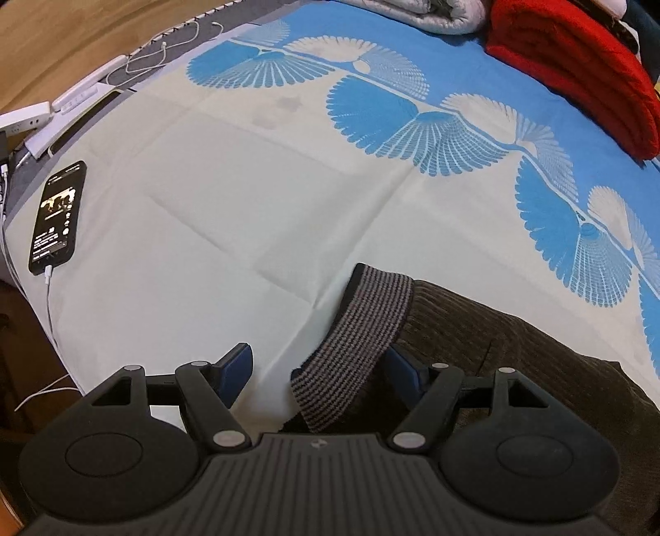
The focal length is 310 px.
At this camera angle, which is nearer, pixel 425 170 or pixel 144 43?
pixel 425 170

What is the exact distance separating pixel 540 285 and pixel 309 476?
0.363m

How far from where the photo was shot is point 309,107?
0.389m

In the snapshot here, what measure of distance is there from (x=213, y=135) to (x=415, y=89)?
333 millimetres

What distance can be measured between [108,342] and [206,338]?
114 millimetres

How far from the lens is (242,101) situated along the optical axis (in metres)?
0.392

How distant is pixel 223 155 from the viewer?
0.346 metres

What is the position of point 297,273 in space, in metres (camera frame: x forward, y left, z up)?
(0.289, 0.025, 0.003)

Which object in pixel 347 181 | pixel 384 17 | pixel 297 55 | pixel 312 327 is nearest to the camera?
pixel 312 327

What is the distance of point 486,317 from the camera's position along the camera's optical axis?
9.24 inches

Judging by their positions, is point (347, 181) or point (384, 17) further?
point (384, 17)

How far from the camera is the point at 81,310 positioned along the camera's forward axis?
10.31 inches

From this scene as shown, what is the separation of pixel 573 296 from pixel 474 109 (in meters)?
0.342

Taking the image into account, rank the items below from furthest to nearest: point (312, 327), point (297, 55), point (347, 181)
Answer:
point (297, 55)
point (347, 181)
point (312, 327)

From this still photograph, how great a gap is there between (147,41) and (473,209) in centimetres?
77.3

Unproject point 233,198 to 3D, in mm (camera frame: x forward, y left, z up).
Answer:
(321, 100, 87)

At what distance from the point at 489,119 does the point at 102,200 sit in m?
0.602

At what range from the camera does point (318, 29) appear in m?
0.513

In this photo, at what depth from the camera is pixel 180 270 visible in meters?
0.286

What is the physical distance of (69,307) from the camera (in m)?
0.261

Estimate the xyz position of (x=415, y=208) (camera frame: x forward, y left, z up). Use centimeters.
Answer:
(32.8, -10.2, 7.7)

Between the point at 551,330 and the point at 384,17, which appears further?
the point at 384,17

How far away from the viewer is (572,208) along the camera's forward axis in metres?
0.356
